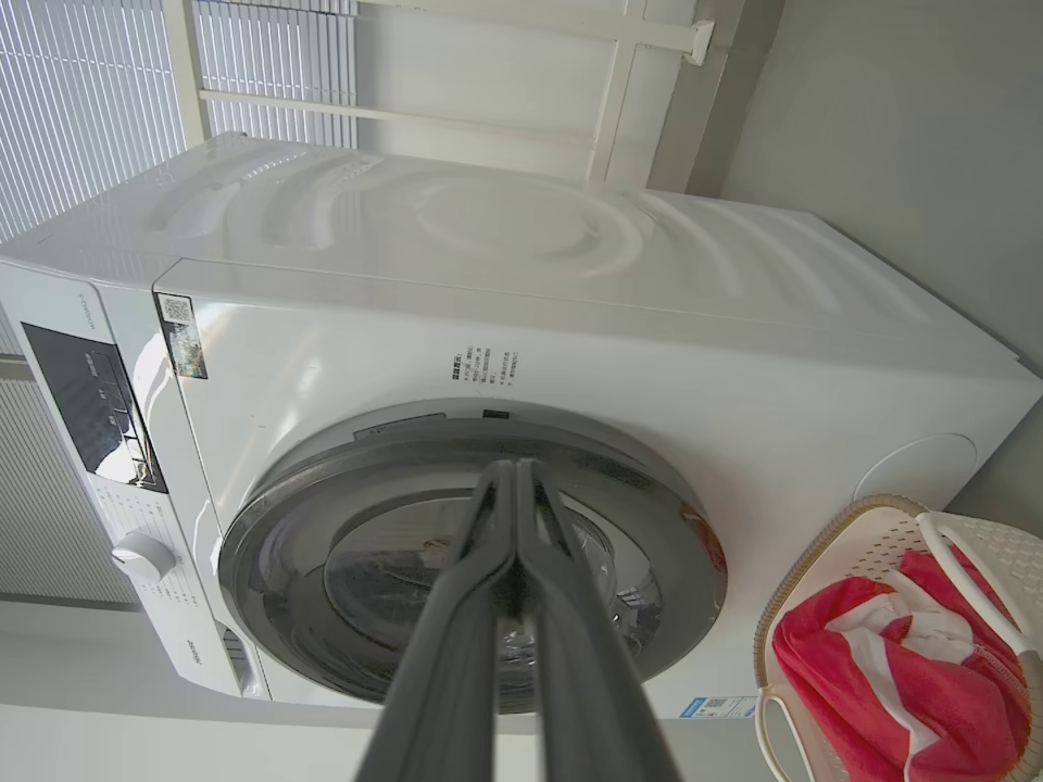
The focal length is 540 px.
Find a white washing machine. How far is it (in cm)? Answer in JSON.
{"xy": [323, 324], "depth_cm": 37.5}
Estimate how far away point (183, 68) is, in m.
1.019
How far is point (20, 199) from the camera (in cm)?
121.1
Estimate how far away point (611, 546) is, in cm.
47.1
